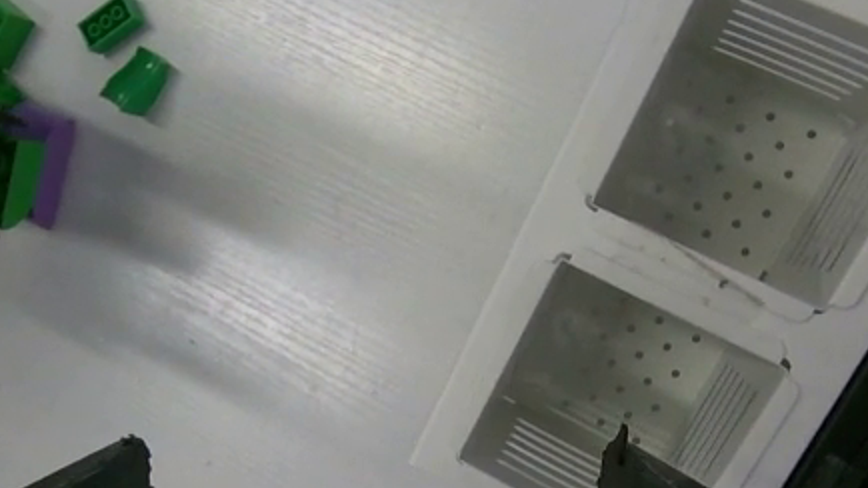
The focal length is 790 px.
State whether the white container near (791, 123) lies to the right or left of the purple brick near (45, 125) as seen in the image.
right
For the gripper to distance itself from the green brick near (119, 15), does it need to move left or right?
right
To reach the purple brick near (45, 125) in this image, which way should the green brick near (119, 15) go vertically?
down
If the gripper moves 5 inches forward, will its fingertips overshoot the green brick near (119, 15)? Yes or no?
no
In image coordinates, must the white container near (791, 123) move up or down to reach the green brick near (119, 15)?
up
